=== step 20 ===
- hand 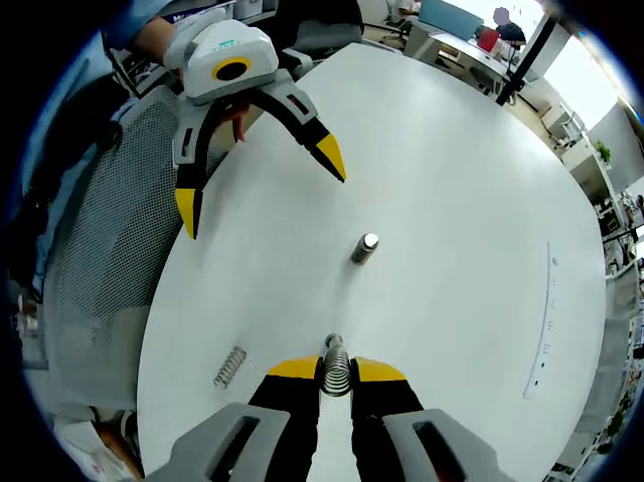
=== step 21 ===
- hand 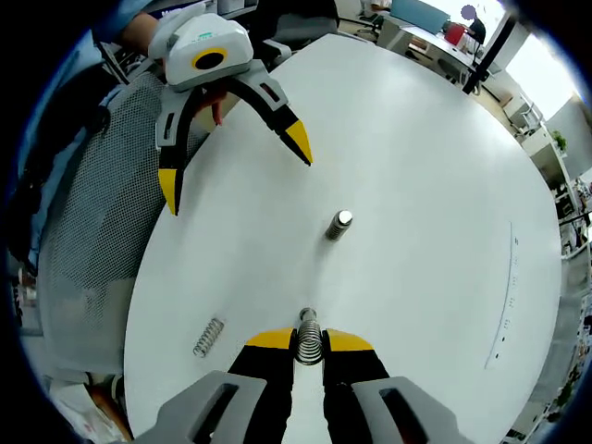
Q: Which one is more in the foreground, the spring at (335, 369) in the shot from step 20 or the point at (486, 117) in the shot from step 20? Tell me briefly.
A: Closer: the spring at (335, 369) in the shot from step 20
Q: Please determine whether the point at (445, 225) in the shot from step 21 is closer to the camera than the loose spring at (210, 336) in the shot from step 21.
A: No.
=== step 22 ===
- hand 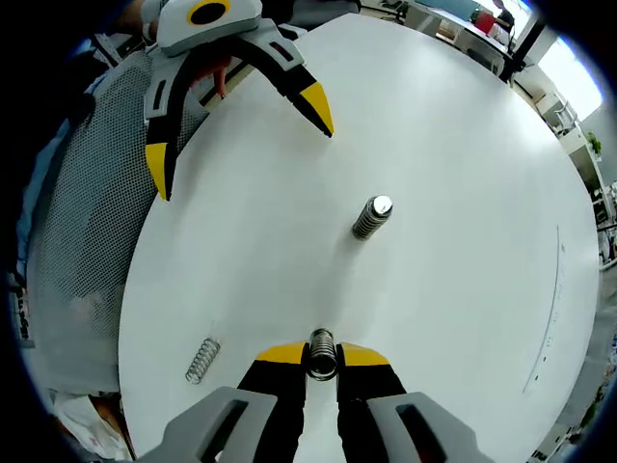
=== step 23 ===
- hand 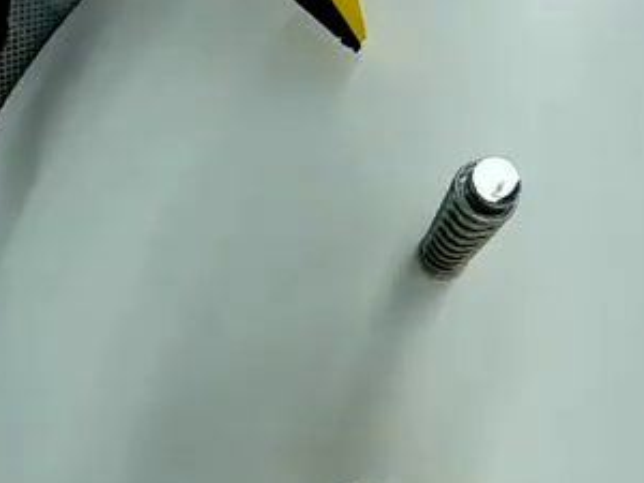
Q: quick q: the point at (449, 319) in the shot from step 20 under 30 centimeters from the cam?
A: Yes.
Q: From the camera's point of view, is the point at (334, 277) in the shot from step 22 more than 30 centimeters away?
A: No.
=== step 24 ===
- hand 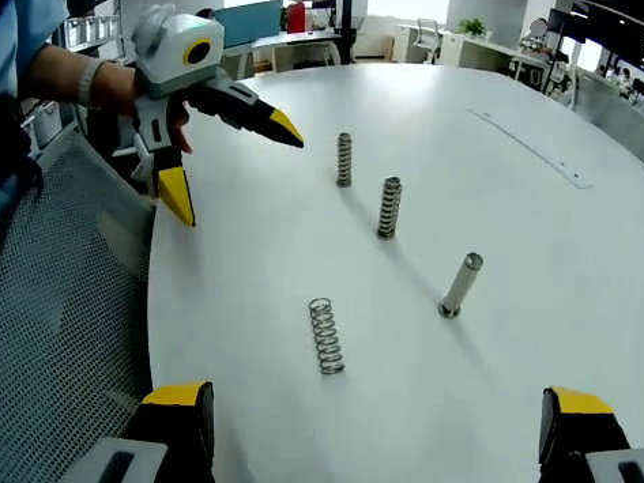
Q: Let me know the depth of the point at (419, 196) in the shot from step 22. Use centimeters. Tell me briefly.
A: Maybe 17.4 centimeters.
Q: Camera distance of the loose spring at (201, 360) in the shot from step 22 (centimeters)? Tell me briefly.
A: 13.9 centimeters, roughly.
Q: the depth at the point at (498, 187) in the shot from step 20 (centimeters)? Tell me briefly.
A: About 27.3 centimeters.
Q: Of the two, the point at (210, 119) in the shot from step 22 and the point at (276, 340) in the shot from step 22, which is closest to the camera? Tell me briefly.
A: That would be the point at (276, 340) in the shot from step 22.
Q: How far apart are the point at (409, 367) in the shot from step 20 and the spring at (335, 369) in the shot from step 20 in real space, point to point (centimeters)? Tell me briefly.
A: roughly 14.8 centimeters
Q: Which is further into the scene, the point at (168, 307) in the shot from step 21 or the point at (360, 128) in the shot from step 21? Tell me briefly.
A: The point at (360, 128) in the shot from step 21 is farther.
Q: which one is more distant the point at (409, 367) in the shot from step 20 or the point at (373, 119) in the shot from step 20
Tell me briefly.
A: The point at (373, 119) in the shot from step 20 is more distant.
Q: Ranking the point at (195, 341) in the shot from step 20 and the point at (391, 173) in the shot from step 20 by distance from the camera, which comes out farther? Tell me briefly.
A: The point at (391, 173) in the shot from step 20 is farther.
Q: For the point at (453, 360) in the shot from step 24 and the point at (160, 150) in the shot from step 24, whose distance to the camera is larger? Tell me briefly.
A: Probably the point at (160, 150) in the shot from step 24.
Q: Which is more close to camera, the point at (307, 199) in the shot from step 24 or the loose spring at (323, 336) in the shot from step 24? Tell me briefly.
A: That would be the loose spring at (323, 336) in the shot from step 24.
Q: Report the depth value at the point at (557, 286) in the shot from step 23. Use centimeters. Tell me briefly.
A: 14.8 centimeters or so.
